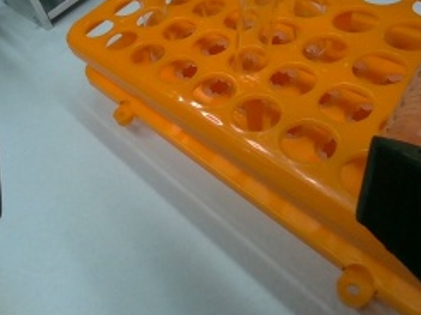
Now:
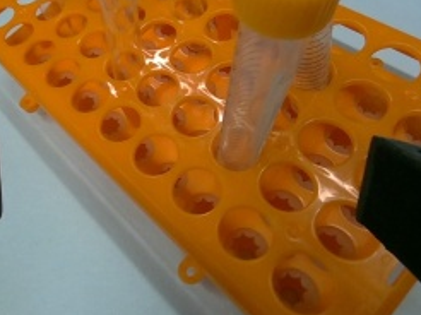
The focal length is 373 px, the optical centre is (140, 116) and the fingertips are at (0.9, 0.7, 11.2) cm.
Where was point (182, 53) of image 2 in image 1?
[311, 47]
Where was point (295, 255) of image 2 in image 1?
out of view
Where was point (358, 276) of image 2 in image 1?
out of view
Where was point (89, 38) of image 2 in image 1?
[204, 37]
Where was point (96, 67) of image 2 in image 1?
[216, 63]
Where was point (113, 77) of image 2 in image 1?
[237, 72]
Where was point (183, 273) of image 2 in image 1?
[343, 290]
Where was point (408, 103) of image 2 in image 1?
out of view
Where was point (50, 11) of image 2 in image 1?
[152, 19]
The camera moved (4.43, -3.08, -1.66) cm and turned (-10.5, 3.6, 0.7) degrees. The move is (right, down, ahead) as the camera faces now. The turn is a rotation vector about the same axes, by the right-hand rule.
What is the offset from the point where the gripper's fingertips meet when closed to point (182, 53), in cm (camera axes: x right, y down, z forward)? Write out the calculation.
Same point in image 1: (311, 47)
Lens distortion: small
Without the rotation = (311, 47) rotated by (10.5, -3.6, -0.7) degrees = (290, -26)
Parallax in x = 290 - 182 = 108 px
Pixels from centre = 290 - 140 = 150 px
Depth = (focal length × move right - pixels from centre × move ahead) / parallax = (373 × 4.43 - 150 × (-1.66)) / 108 = (1652.39 - (-249)) / 108 = 1901.39 / 108 = 17.6 cm
Right of the camera = (x - centre x) × depth / focal length = (182 - 140) × 17.6 / 373 = 2.0 cm
Down from the camera = (y - centre y) × depth / focal length = (53 - 116) × 17.6 / 373 = -3.0 cm
From the fingertips = (right, down, depth) - fingertips = (2.0, -3.0, 17.6) - (0.9, 0.7, 11.2) = (1.1, -3.7, 6.4) cm
If I closed now, would that point be between the fingertips? no
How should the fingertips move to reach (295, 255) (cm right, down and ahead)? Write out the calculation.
Same point in image 1: out of view, so can't triangulate
Depth by eye ≈ 12.2 cm
Right of the camera = (x - centre x) × depth / focal length = (295 - 140) × 12.2 / 373 = 5.1 cm
Down from the camera = (y - centre y) × depth / focal length = (255 - 116) × 12.2 / 373 = 4.5 cm
From the fingertips = (right, down, depth) - fingertips = (5.1, 4.5, 12.2) - (0.9, 0.7, 11.2) = (4.2, 3.8, 1.0) cm
If I closed now, would that point be between the fingertips? no
